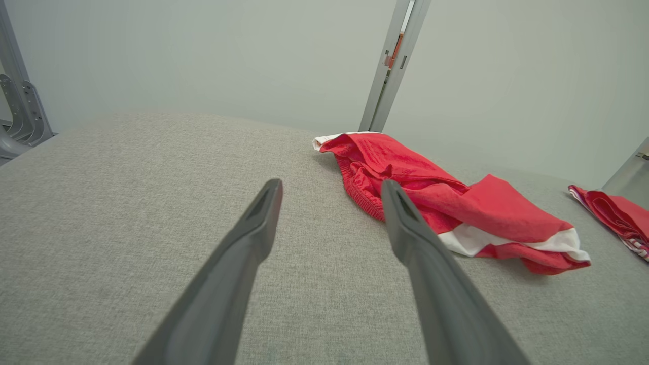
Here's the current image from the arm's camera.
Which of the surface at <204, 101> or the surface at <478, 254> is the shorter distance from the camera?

the surface at <478, 254>

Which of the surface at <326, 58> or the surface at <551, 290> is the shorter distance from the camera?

the surface at <551, 290>

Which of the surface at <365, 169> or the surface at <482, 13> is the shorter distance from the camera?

the surface at <365, 169>

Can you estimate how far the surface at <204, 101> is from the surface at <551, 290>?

approx. 0.816 m

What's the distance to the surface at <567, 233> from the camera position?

approx. 0.227 m

